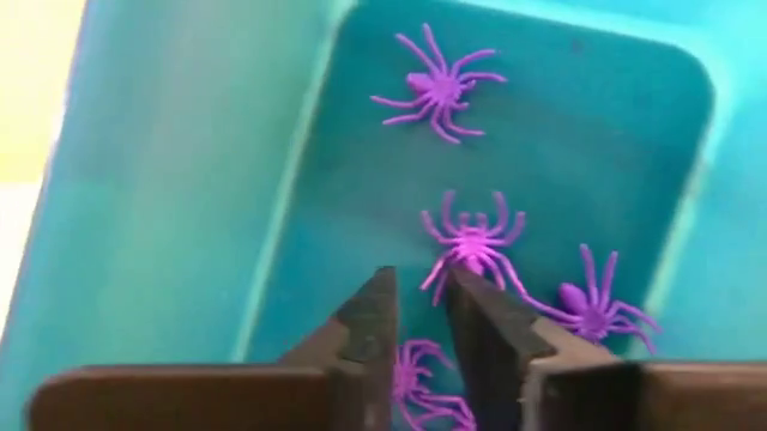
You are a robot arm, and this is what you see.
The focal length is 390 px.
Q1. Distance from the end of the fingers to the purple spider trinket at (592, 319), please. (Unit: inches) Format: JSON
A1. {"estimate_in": 1.7}

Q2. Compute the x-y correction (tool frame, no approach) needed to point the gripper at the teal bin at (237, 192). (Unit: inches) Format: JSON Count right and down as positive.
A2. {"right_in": -2.2, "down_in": -0.9}

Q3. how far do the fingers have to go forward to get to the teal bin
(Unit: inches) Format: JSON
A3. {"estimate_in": 0.4}

